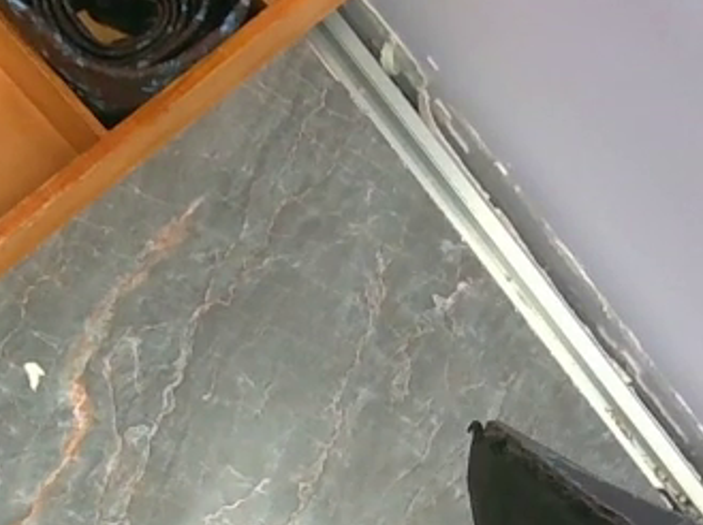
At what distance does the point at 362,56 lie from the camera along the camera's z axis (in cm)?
40.0

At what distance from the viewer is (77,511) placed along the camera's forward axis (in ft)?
1.01

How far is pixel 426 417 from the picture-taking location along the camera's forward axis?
0.36 metres

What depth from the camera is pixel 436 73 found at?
0.43 m

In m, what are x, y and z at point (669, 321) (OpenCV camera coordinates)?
(0.151, 0.029, 0.421)

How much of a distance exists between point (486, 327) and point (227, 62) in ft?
0.53

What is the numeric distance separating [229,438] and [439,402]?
9.4cm

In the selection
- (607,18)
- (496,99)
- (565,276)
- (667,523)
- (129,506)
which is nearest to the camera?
(667,523)

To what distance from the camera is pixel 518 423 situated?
379mm

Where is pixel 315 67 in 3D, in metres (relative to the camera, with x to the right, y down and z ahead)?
(-0.017, -0.086, 0.382)

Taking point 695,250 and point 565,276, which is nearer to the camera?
point 695,250

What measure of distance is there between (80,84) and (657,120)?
0.733ft

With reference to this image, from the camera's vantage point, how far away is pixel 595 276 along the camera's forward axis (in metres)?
0.44

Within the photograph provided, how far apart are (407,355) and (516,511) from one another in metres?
0.24

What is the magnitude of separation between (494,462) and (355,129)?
262 millimetres

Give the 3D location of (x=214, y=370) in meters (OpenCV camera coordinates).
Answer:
(-0.057, 0.045, 0.339)

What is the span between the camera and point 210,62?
12.23 inches

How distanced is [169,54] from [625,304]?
0.26m

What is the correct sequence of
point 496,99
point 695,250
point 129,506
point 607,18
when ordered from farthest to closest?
1. point 496,99
2. point 695,250
3. point 607,18
4. point 129,506

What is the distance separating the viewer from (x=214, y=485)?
0.33 meters

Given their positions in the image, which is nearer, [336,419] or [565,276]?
[336,419]

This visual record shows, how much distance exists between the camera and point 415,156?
1.288 feet

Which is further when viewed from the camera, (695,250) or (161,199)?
(695,250)
